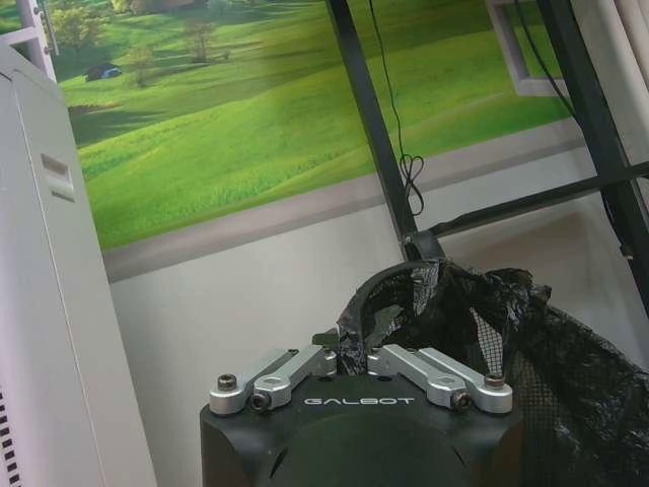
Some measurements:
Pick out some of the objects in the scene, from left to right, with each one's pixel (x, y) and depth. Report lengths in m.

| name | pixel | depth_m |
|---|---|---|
| white cabinet | [72, 412] | 0.560 |
| green landscape mural | [184, 113] | 1.047 |
| black cable | [410, 166] | 0.955 |
| black metal frame | [616, 178] | 0.749 |

